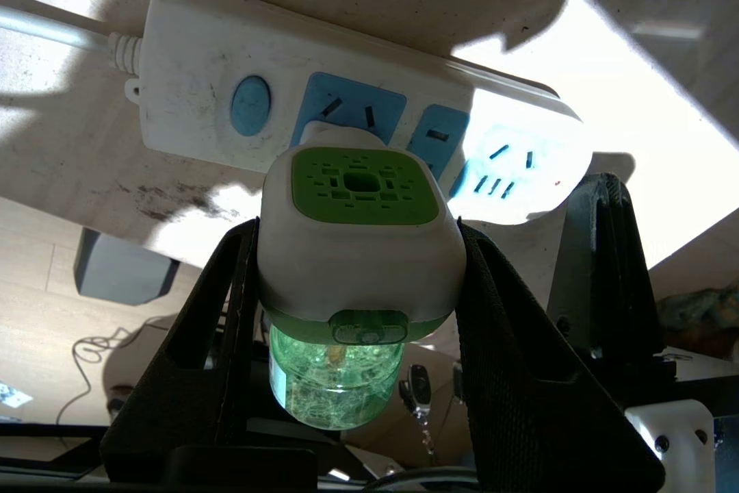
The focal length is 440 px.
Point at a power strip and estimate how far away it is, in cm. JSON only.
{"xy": [254, 70], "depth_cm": 15.5}
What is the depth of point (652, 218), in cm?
24.8
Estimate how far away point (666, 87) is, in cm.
19.5
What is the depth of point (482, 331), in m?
0.099
